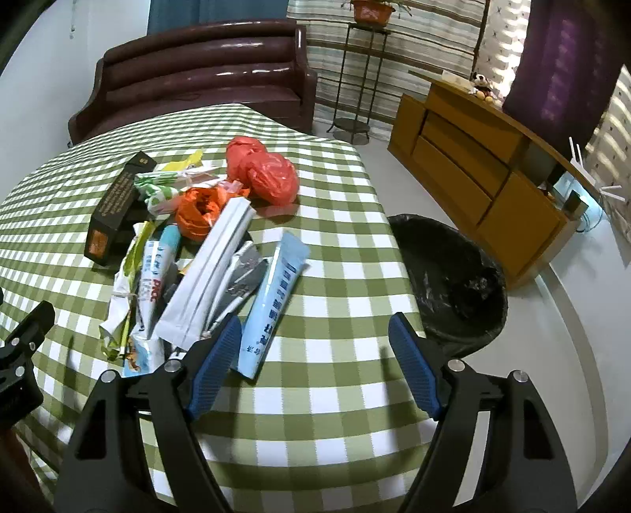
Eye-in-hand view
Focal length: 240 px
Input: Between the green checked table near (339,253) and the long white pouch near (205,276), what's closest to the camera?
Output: long white pouch
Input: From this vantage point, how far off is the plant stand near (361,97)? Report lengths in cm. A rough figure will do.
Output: 152
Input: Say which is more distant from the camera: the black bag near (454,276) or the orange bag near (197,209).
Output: black bag
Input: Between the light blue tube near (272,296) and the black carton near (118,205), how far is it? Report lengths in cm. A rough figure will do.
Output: 13
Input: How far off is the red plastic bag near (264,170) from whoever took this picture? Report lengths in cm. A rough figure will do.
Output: 17
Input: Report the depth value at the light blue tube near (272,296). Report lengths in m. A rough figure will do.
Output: 0.12
